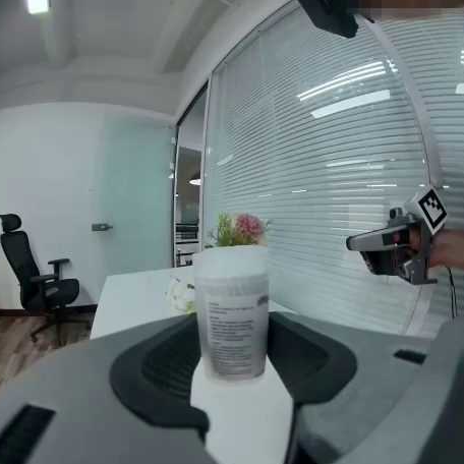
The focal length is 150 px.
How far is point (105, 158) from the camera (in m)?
1.262
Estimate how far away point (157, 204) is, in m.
1.671
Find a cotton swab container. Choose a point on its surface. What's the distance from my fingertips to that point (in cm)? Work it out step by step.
Where the fingertips would meet: at (244, 310), depth: about 11.0 cm
Cotton swab container: at (233, 313), depth: about 7.6 cm
Forward = object depth - fingertip depth = 7.6 - 11.0 = -3.4 cm
Right of the fingertips: about -0.8 cm
Down from the fingertips: about -1.4 cm
Straight-line distance = sqrt(forward^2 + right^2 + down^2) = sqrt((-3.4)^2 + (-0.8)^2 + (-1.4)^2) = 3.8 cm
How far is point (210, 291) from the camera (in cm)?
7.8
